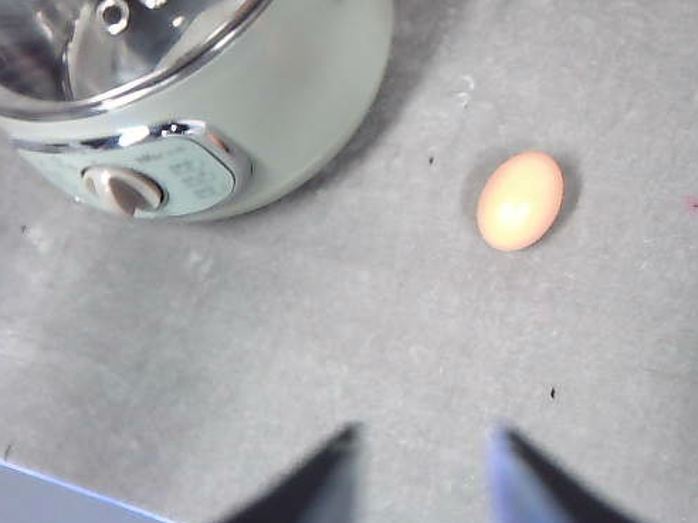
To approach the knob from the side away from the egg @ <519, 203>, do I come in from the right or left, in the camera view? Left.
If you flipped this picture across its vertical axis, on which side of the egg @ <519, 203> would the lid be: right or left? Right.
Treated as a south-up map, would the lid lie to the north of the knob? No.
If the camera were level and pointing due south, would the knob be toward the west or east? East.
